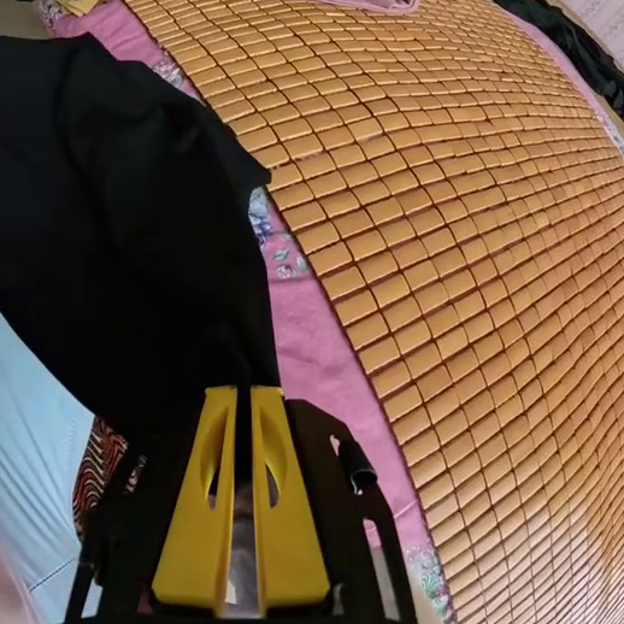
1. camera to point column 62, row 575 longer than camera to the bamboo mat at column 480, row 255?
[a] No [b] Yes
a
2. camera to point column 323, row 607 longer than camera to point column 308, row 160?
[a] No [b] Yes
a
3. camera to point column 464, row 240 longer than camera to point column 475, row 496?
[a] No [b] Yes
b
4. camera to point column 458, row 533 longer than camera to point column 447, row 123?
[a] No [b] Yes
a
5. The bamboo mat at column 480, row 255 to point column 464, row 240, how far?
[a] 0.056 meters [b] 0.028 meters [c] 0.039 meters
b
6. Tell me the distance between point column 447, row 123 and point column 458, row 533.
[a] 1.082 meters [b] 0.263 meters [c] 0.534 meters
c
